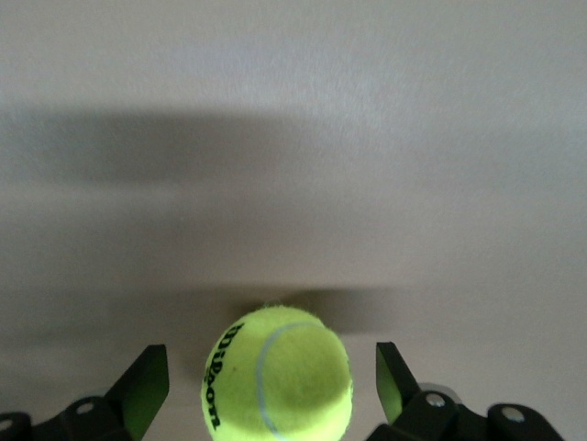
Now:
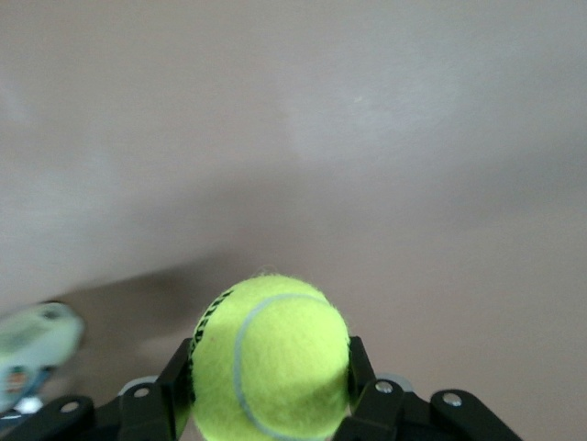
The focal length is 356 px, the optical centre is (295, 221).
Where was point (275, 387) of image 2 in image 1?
moved
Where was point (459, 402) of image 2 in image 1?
on the gripper
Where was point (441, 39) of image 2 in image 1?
out of view
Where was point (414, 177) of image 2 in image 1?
[88, 221]
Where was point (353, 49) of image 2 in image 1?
out of view
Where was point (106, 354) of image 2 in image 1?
out of view
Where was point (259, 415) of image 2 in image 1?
moved
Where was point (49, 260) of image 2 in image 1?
out of view
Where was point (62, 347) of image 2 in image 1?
out of view
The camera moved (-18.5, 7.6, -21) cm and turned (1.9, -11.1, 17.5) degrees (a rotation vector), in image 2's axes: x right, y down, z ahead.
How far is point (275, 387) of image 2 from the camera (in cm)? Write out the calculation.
Match in image 1: it moved, so can't triangulate
Estimated depth ≈ 11.7 cm
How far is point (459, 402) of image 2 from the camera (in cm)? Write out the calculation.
Match in image 1: it moves with the camera, so can't triangulate
Estimated depth ≈ 10.1 cm
